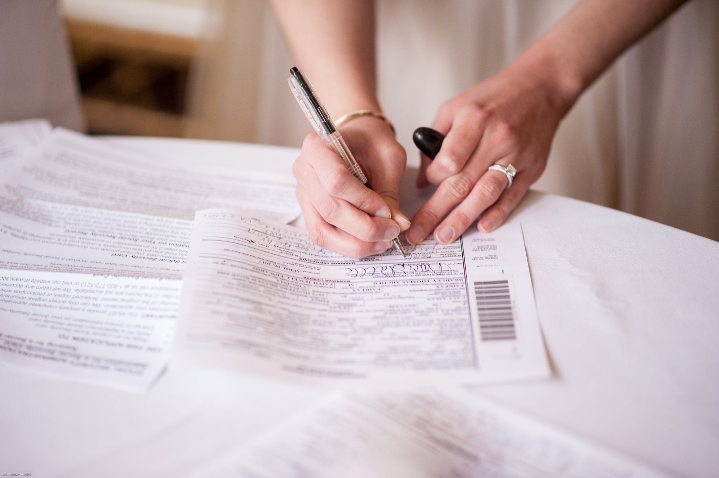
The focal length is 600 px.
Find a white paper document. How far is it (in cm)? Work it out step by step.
Location: (358, 307)
Edges: (183, 293), (537, 321)
Span in pixels = sqrt((537 - 183)^2 + (321 - 293)^2) = 355 px
Physical span ≈ 20.6 cm
Depth = focal length * physical span / span in pixels = 600 * 20.6 / 355 = 34.8 cm
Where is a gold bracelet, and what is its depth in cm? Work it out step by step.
Location: (364, 114)
Edges: (337, 118), (391, 122)
Span in pixels = sqrt((391 - 337)^2 + (122 - 118)^2) = 54 px
Physical span ≈ 4.3 cm
Depth = focal length * physical span / span in pixels = 600 * 4.3 / 54 = 47.8 cm
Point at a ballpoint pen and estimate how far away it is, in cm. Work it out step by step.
Location: (326, 128)
Edges: (290, 68), (405, 256)
Span in pixels = sqrt((405 - 290)^2 + (256 - 68)^2) = 220 px
Physical span ≈ 14.1 cm
Depth = focal length * physical span / span in pixels = 600 * 14.1 / 220 = 38.5 cm
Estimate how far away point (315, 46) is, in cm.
54.6
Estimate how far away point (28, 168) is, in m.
0.462
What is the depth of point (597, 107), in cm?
70.0
